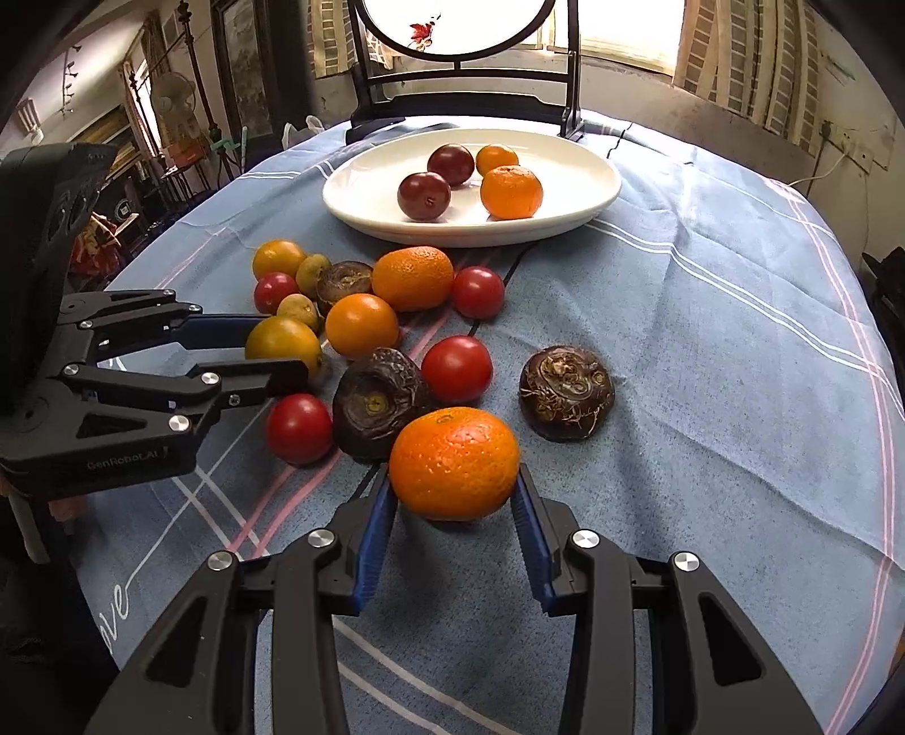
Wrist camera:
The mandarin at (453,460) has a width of 40 mm.
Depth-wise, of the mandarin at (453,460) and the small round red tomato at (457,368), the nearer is the mandarin.
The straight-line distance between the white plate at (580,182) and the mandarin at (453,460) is 289 mm.
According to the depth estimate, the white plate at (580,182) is 264 mm from the camera.
